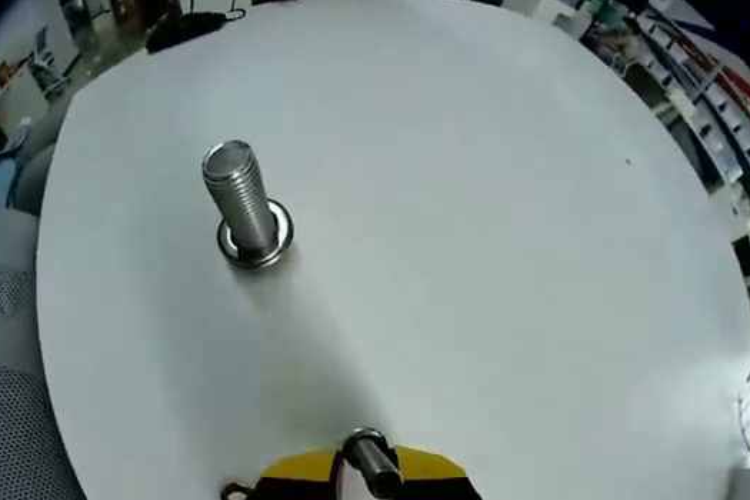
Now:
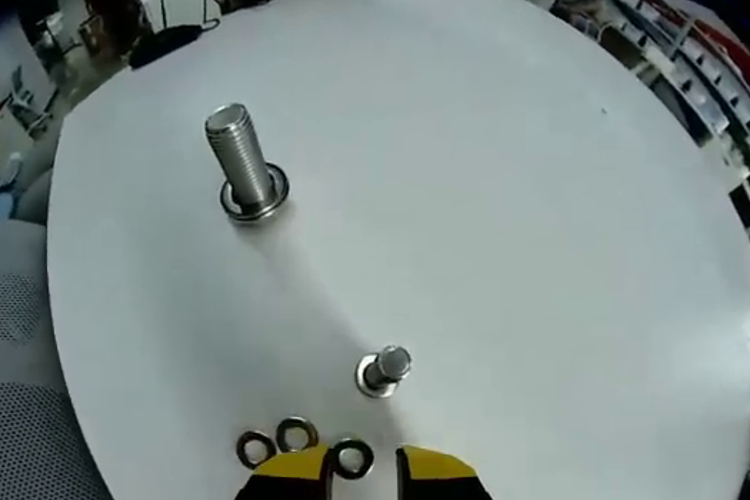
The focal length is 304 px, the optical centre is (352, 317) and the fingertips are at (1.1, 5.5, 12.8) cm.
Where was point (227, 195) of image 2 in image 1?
[225, 235]
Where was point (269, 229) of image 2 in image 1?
[270, 275]
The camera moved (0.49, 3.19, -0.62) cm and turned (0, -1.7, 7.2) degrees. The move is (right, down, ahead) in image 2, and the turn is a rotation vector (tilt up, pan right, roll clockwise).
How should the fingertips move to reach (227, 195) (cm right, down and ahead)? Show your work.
Same point in image 1: (225, 235)
Lens distortion: too large to triangulate
Depth ≈ 14.5 cm
Right of the camera ≈ -6.7 cm
Down from the camera ≈ -6.7 cm
Offset = (right, down, depth) - fingertips = (-6.7, -6.7, 14.5) - (1.1, 5.5, 12.8) = (-7.8, -12.2, 1.7) cm
Between the fingers? no
